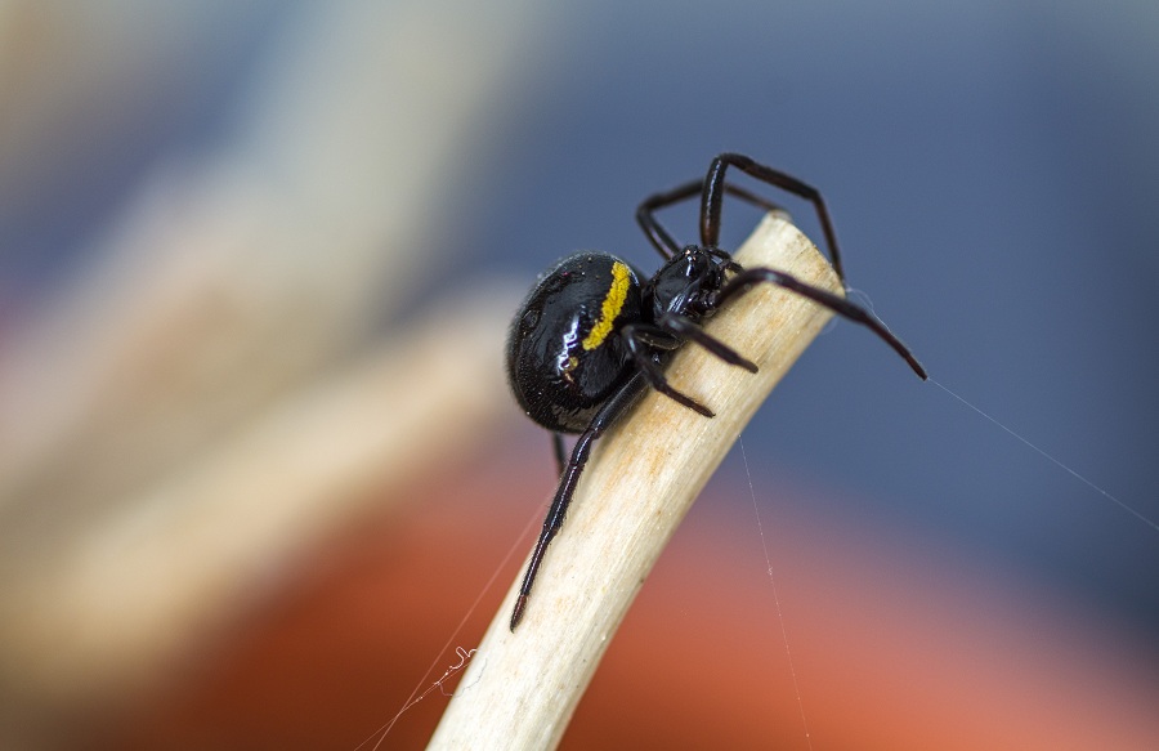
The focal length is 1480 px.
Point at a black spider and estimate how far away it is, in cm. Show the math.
Location: (639, 327)
Edge pixels: (511, 613), (805, 184)
Size in the image = √((805 − 511)² + (613 − 184)²) = 520 px
True size ≈ 2.7 cm
Depth = focal length × true size ÷ size in the image = 1480 × 2.7 ÷ 520 = 7.7 cm
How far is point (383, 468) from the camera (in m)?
0.098
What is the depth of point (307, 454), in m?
0.097
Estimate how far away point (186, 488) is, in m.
0.094
